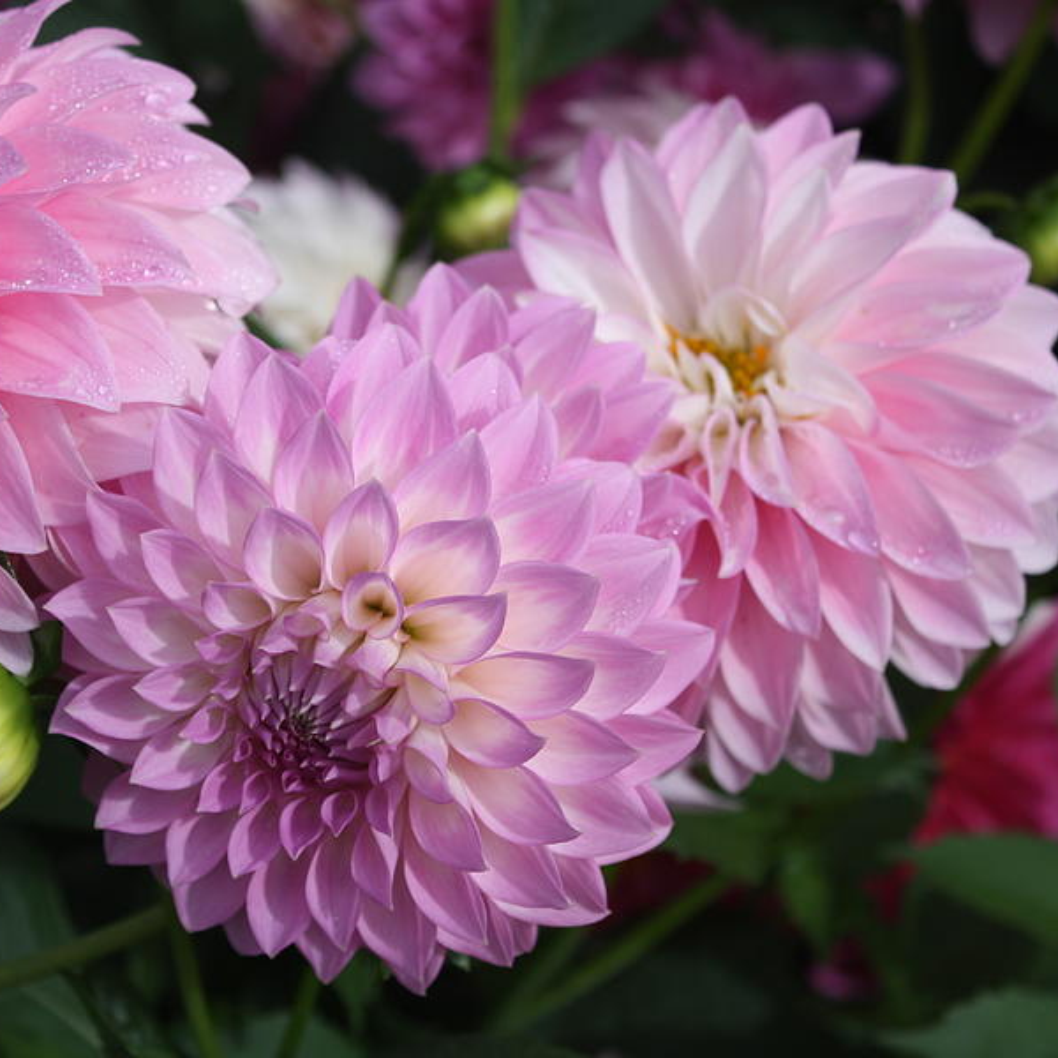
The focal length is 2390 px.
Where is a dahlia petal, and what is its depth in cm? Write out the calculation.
Position in the image: (649, 231)
Edges: (619, 145), (685, 327)
Apparent span = sqrt((685 - 619)^2 + (327 - 145)^2) = 194 px
Physical span: about 3.9 cm
Depth = focal length * physical span / apparent span = 2390 * 3.9 / 194 = 48.0 cm
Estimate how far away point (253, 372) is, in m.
0.414
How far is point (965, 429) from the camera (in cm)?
45.5
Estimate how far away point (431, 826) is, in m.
0.415
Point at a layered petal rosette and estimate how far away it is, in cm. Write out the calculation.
Position in the image: (388, 633)
Edges: (251, 951), (531, 305)
Apparent span = sqrt((531 - 251)^2 + (951 - 305)^2) = 704 px
Physical span: about 12.2 cm
Depth = focal length * physical span / apparent span = 2390 * 12.2 / 704 = 41.4 cm
